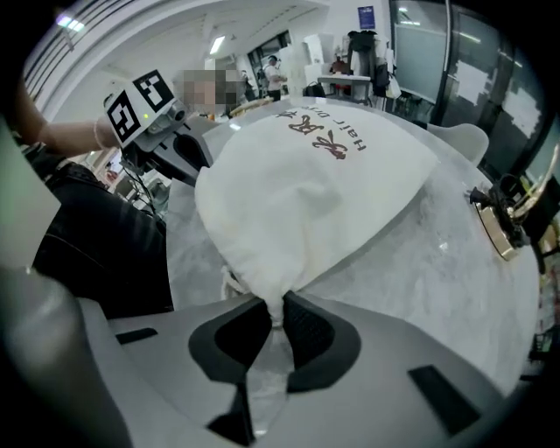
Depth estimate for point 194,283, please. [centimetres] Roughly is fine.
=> ~14 cm
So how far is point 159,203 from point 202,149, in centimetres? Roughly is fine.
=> ~227 cm
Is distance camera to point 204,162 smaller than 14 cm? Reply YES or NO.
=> NO
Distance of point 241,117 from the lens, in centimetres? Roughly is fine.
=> ~46 cm
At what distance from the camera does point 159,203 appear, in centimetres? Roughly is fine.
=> ~163 cm
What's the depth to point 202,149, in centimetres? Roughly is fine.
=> ~19 cm
